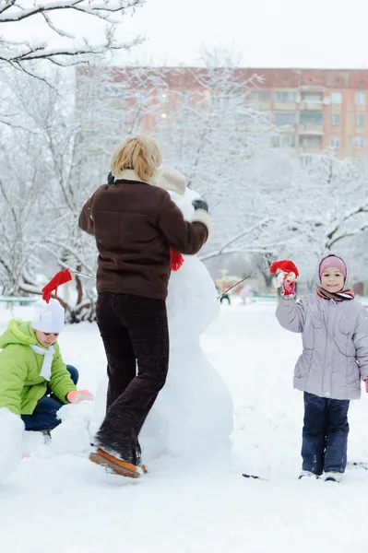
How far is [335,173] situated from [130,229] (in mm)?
19374

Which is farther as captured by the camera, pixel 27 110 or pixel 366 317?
pixel 27 110

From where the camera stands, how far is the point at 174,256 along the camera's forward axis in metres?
3.50

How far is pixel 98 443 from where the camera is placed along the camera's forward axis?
9.78 feet

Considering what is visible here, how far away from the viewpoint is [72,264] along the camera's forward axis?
16547 millimetres

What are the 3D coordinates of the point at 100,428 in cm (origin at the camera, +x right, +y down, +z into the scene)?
(-38, 69, 304)

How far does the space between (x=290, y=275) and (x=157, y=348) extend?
991 millimetres

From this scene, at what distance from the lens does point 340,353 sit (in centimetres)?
369

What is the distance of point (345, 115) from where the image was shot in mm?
65812

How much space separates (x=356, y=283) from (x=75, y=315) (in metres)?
37.8

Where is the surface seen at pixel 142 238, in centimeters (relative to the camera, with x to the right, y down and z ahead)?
(-19, -18, 312)

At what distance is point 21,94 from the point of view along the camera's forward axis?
15.6m

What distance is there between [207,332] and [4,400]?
11.0m

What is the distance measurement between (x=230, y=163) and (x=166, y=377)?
1451 centimetres

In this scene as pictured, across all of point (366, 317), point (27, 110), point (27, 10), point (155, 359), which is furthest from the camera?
point (27, 110)

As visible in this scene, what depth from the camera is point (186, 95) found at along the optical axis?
17.9m

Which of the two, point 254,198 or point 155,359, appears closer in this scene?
point 155,359

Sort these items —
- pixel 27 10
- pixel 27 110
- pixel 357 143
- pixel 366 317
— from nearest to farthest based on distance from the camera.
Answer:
pixel 366 317, pixel 27 10, pixel 27 110, pixel 357 143

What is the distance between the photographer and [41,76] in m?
7.38

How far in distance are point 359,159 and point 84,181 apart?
22066 millimetres

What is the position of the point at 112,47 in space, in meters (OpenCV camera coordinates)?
(-0.76, -2.43, 7.12)

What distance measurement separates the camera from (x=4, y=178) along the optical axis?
16.5 m

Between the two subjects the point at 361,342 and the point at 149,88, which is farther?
the point at 149,88
